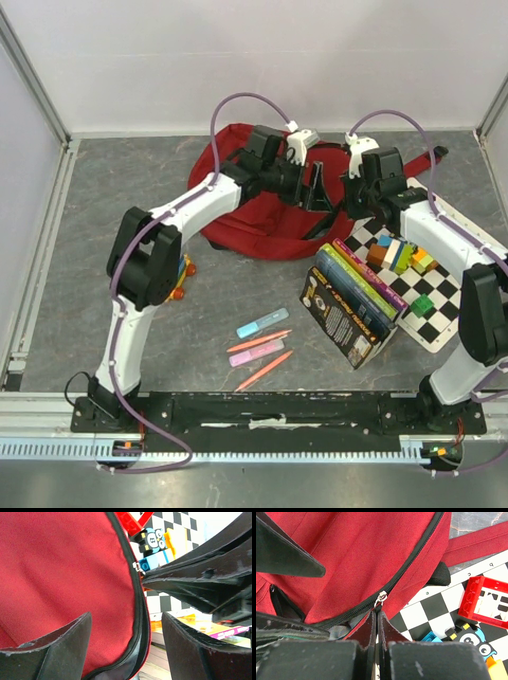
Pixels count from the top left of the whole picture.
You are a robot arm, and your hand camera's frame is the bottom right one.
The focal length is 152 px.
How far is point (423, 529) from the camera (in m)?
0.147
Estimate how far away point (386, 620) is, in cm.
11.6
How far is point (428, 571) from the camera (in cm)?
18.4
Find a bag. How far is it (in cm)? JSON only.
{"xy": [354, 554], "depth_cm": 19.6}
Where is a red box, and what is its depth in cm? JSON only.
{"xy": [495, 603], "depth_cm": 24.5}
